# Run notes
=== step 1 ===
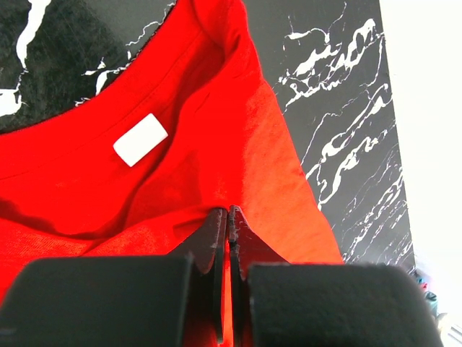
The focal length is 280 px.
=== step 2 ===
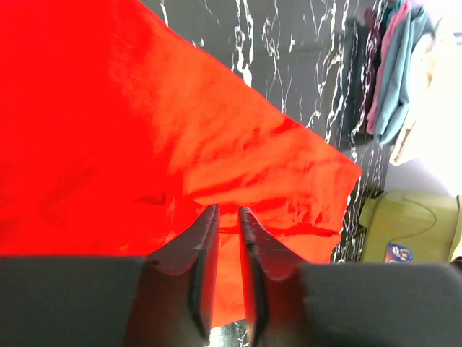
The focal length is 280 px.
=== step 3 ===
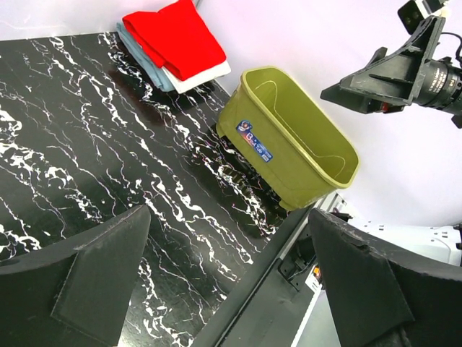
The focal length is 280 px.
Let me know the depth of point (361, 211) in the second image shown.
600 mm
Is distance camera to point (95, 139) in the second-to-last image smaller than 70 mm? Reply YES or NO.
NO
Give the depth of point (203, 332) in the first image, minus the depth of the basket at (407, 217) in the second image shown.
-490 mm
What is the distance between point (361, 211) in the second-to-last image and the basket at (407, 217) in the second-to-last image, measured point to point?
86 mm
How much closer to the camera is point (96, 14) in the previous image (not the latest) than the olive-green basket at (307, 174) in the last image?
513 mm
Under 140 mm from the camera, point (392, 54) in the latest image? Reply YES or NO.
NO
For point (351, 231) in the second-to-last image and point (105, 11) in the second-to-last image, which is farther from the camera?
point (351, 231) in the second-to-last image
